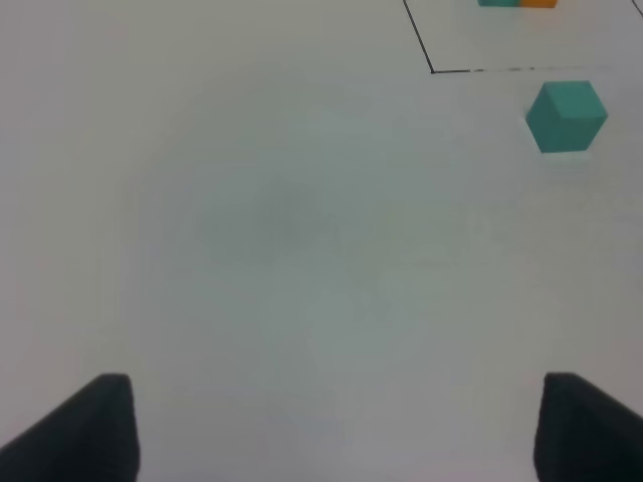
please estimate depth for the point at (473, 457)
34.5 centimetres
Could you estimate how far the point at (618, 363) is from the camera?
39.0 centimetres
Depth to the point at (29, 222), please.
40.4 centimetres
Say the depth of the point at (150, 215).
41.7 centimetres
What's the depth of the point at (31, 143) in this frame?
44.3 centimetres
